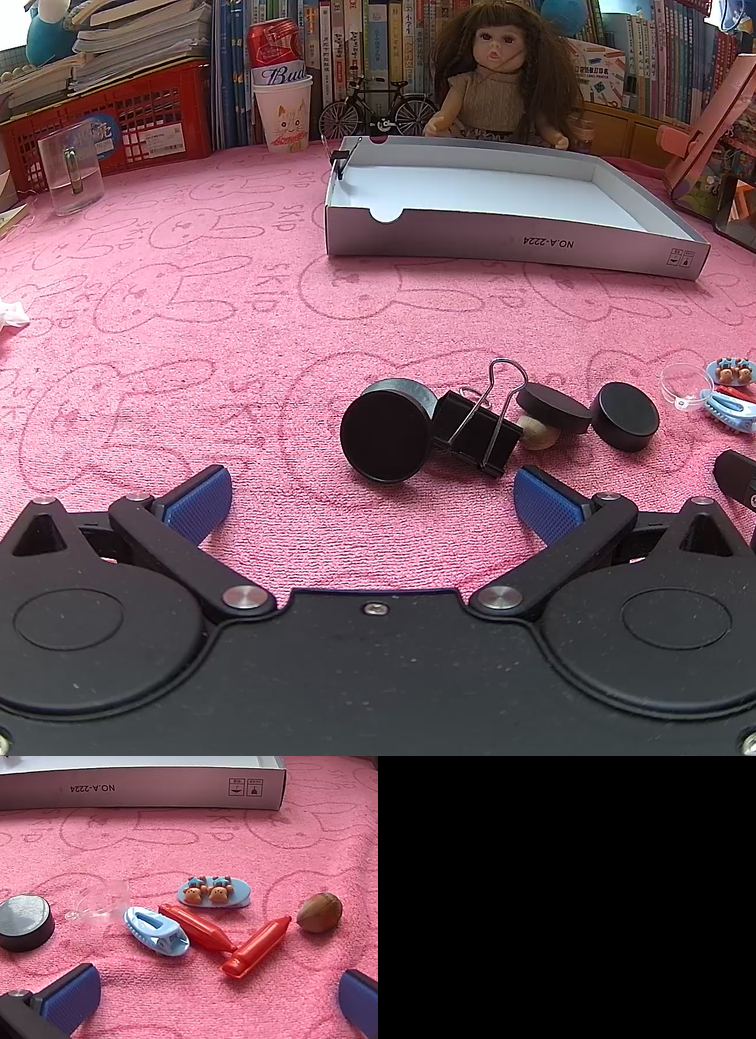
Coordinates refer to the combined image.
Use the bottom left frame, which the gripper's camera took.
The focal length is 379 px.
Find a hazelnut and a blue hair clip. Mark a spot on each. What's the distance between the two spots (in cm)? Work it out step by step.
Hazelnut: pixel (319, 913), depth ≈ 17.9 cm
Blue hair clip: pixel (156, 932), depth ≈ 16.8 cm
Difference in the image plane ≈ 7.7 cm
Depth difference = 17.9 − 16.8 = 1.1 cm
Total distance = √(difference in the image plane² + depth difference²) = √(7.7² + 1.1²) = 7.8 cm
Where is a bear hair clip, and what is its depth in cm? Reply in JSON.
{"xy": [213, 893], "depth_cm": 19.4}
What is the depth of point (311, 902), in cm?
18.2
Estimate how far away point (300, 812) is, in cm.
30.2
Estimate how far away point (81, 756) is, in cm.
41.1
